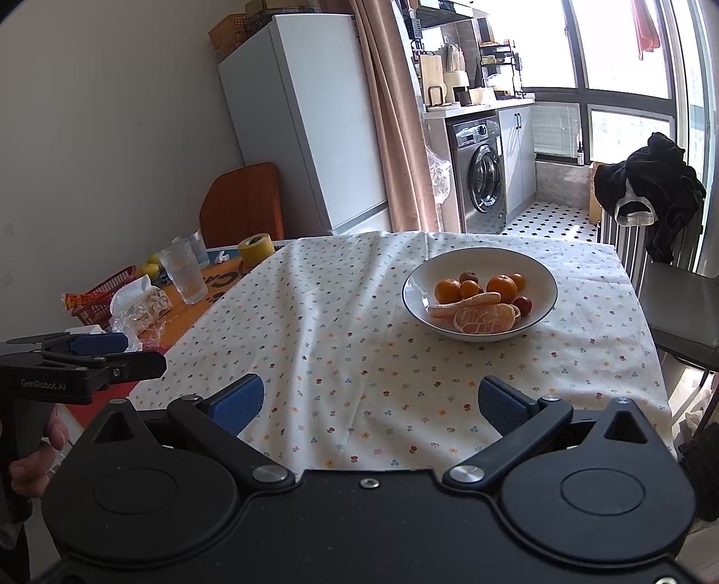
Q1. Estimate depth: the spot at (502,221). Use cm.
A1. 216.0

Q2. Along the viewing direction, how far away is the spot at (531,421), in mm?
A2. 74

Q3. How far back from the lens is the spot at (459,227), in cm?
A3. 183.5

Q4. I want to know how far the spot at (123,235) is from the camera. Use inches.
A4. 43.6

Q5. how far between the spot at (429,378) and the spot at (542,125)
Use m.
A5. 2.840

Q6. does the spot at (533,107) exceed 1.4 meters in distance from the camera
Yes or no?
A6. Yes

